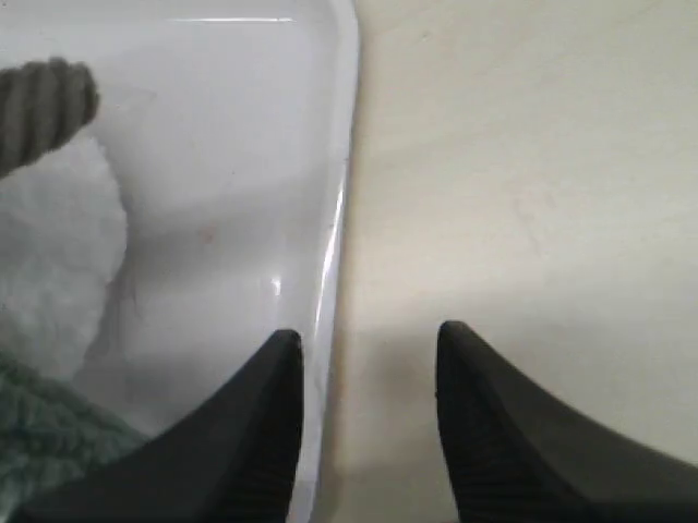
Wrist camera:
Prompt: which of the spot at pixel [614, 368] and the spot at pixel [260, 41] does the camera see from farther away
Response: the spot at pixel [260, 41]

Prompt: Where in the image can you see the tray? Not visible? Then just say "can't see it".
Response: [218, 162]

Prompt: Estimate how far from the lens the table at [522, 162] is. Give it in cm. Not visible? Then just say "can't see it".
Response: approximately 16.5 cm

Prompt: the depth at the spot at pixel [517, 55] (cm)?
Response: approximately 17.0 cm

